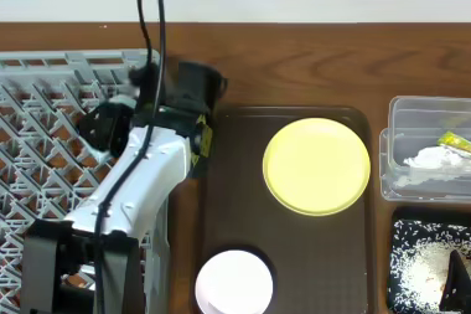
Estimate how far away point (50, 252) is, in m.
0.47
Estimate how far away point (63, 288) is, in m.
0.52
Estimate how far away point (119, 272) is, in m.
0.47
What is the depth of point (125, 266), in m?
0.47
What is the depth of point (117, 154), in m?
0.76
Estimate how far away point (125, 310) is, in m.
0.49
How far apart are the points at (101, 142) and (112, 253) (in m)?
0.31
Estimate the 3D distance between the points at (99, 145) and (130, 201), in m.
0.26
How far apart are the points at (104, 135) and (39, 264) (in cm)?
30.1
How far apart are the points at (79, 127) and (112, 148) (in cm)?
8.8
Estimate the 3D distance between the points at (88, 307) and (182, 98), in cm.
30.5
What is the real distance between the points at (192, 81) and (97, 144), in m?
0.16
